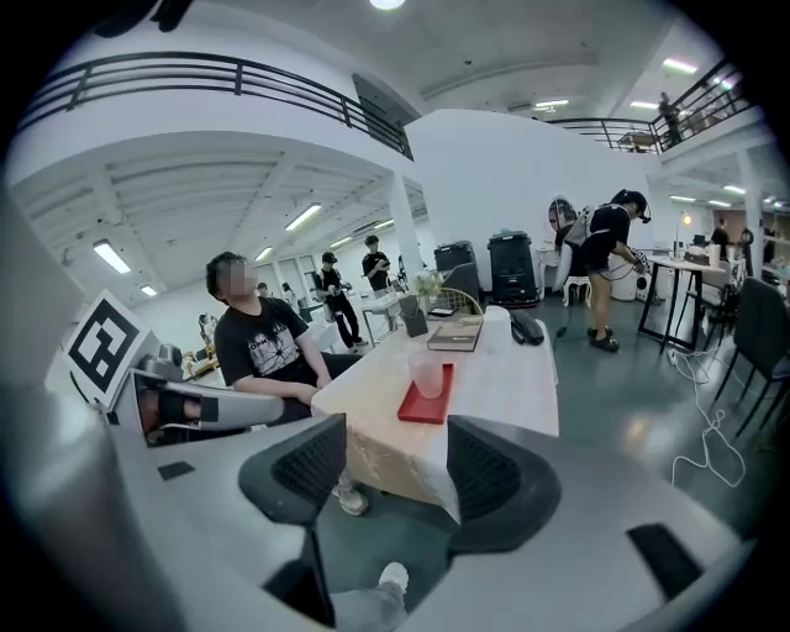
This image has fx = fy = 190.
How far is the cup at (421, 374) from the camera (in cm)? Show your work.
Physical size ≈ 7.4 cm
Edges: (410, 374), (442, 374)
Size in the image = 442 - 410 = 32 px
Depth = focal length × physical size / size in the image = 190 × 7.4 / 32 = 43.9 cm
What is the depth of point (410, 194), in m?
3.52
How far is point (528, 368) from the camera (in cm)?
40.6
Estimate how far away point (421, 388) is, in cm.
42.2
